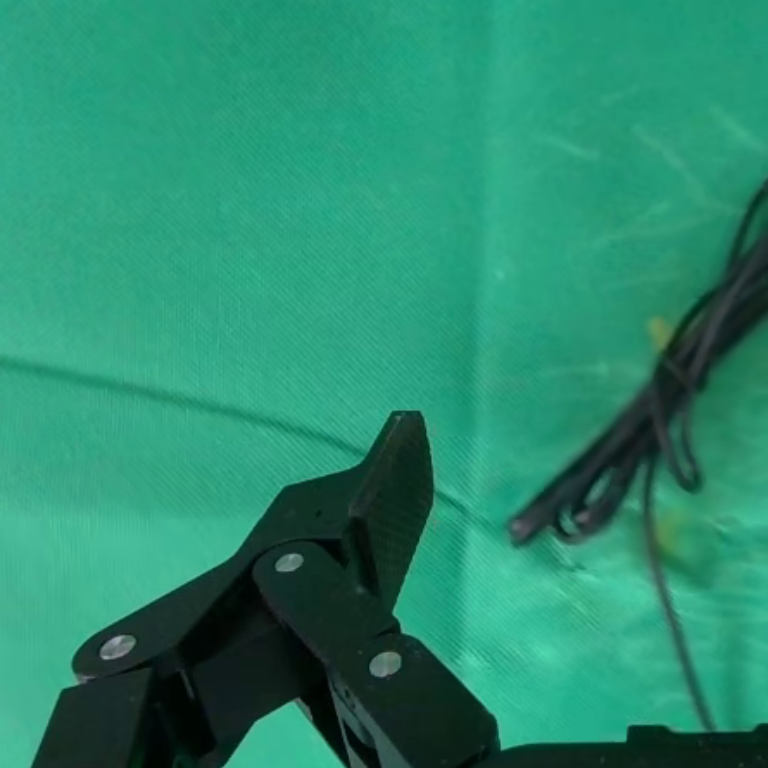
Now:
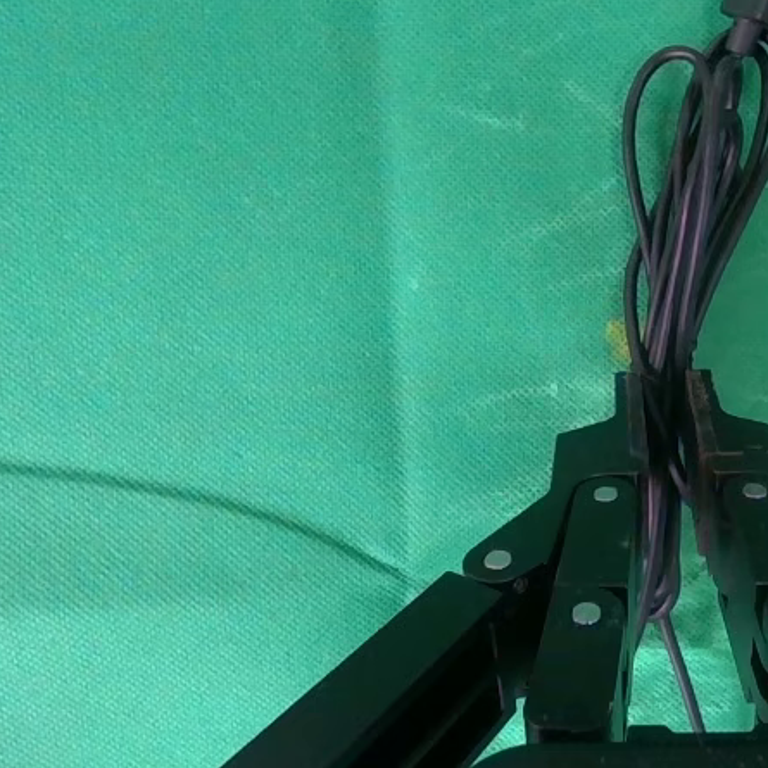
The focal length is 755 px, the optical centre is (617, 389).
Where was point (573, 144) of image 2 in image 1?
[637, 173]
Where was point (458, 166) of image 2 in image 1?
[543, 182]
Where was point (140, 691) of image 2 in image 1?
hidden
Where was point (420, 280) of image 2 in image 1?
[504, 271]
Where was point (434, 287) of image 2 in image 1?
[515, 278]
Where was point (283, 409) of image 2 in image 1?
[384, 366]
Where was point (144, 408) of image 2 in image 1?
[270, 355]
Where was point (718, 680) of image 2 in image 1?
[712, 617]
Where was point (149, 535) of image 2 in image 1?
[263, 460]
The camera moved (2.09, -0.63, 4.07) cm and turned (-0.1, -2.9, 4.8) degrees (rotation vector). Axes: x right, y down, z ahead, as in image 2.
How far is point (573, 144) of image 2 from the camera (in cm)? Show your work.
Match in image 1: (637, 173)
Lens distortion: small
Without the rotation = (637, 173) rotated by (0.1, 2.9, -4.8) degrees = (657, 169)
Shift in x = 657 - 573 = 84 px
Pixels from centre = 657 - 617 = 40 px
Depth = (focal length * move right - pixels from centre * move ahead) / shift = (755 * 2.09 - 40 * 4.07) / 84 = (1577.95 - 162.8) / 84 = 1415.15 / 84 = 16.8 cm
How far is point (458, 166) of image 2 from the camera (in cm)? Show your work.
Match in image 1: (543, 182)
Lens distortion: small
Without the rotation = (543, 182) rotated by (0.1, 2.9, -4.8) degrees = (564, 187)
Shift in x = 564 - 458 = 106 px
Pixels from centre = 564 - 617 = -53 px
Depth = (focal length * move right - pixels from centre * move ahead) / shift = (755 * 2.09 - (-53) * 4.07) / 106 = (1577.95 - (-215.71)) / 106 = 1793.66 / 106 = 16.9 cm
